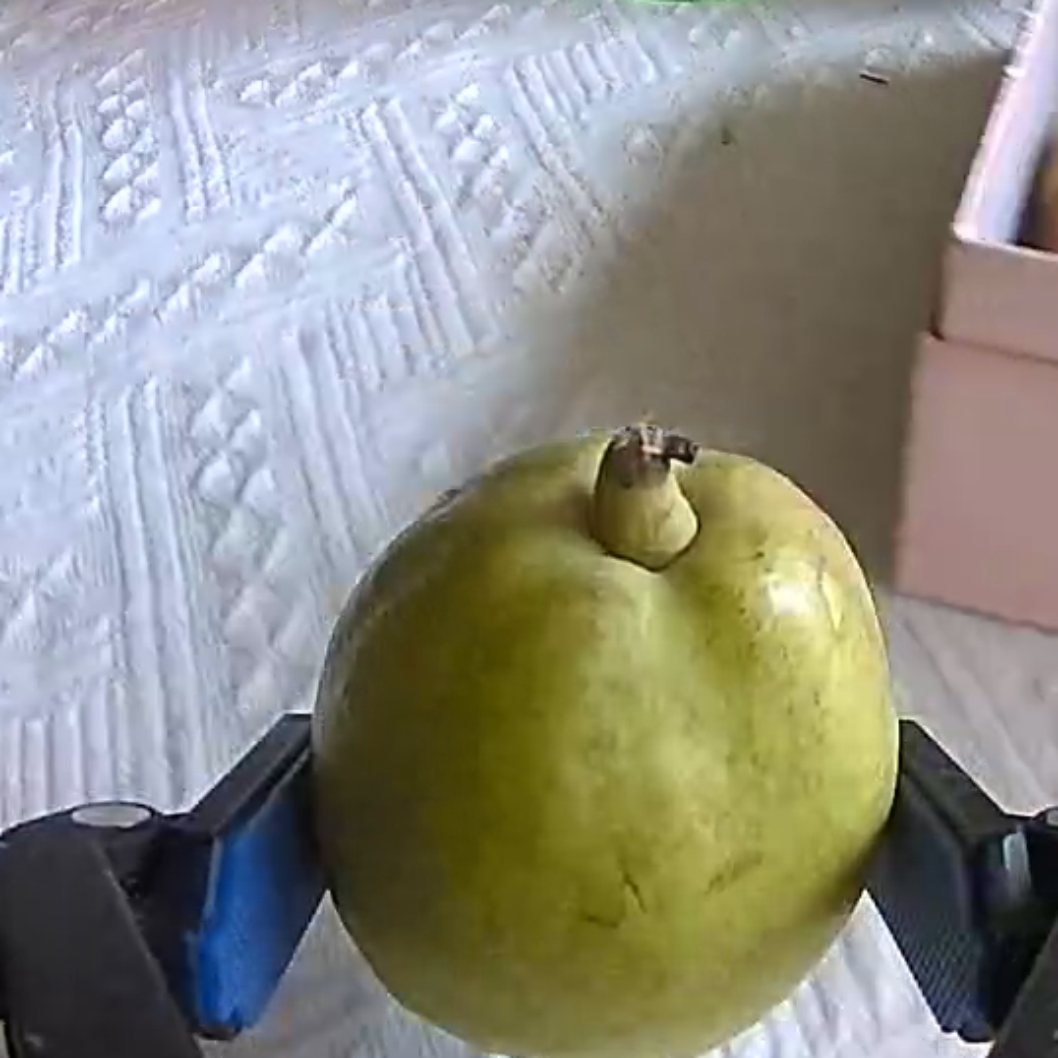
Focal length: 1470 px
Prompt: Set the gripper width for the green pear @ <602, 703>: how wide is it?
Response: Approximately 4.6 cm.

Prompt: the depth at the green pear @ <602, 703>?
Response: Approximately 10.2 cm.

